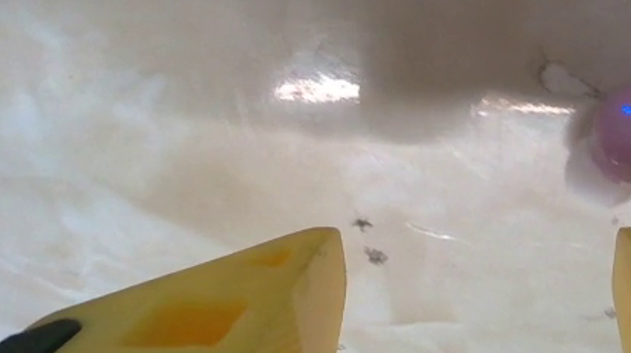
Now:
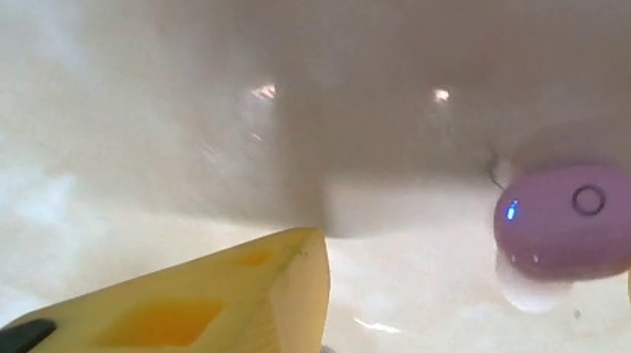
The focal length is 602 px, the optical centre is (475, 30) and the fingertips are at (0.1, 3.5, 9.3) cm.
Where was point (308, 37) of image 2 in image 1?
out of view
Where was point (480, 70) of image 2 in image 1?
out of view
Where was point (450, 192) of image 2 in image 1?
[505, 96]
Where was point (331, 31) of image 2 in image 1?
out of view
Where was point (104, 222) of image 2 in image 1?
[188, 125]
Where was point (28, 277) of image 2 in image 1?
[117, 177]
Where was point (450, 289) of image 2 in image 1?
[500, 195]
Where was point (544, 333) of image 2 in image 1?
[583, 242]
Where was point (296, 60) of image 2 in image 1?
out of view
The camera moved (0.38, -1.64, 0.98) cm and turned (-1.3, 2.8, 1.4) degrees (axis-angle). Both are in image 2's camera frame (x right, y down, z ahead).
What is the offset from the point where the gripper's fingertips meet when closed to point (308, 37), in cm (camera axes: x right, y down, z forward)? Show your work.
Same point in image 1: out of view, so can't triangulate
Estimated depth ≈ 8.4 cm
Right of the camera = (x - centre x) * depth / focal length = (308 - 475) * 8.4 / 602 = -2.3 cm
Down from the camera = (y - centre y) * depth / focal length = (37 - 30) * 8.4 / 602 = 0.1 cm
From the fingertips = (right, down, depth) - fingertips = (-2.3, 0.1, 8.4) - (0.1, 3.5, 9.3) = (-2.4, -3.4, -0.9) cm
Between the fingers? no
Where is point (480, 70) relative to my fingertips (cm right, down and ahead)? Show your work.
Same point in image 1: out of view, so can't triangulate
Estimated depth ≈ 8.4 cm
Right of the camera = (x - centre x) * depth / focal length = (480 - 475) * 8.4 / 602 = 0.1 cm
Down from the camera = (y - centre y) * depth / focal length = (70 - 30) * 8.4 / 602 = 0.6 cm
From the fingertips = (right, down, depth) - fingertips = (0.1, 0.6, 8.4) - (0.1, 3.5, 9.3) = (0.0, -2.9, -0.9) cm
Between the fingers? no
